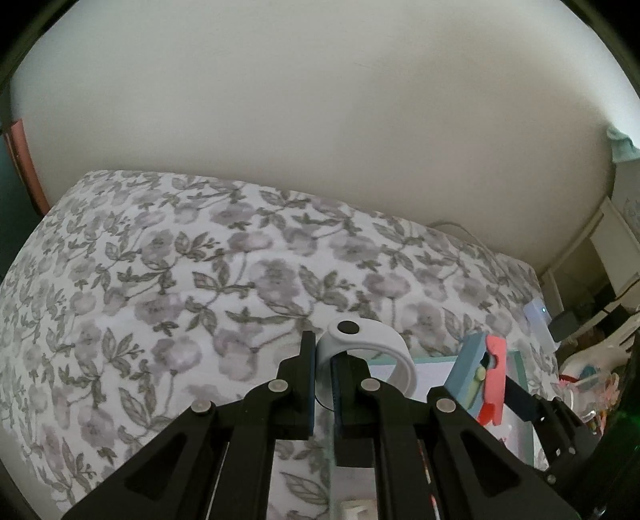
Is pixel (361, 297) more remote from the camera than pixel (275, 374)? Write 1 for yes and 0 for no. 1
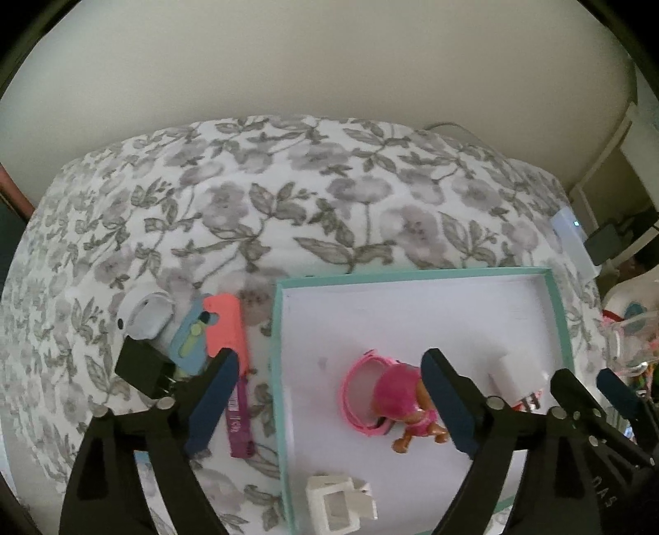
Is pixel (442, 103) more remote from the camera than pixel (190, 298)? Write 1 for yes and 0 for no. 1
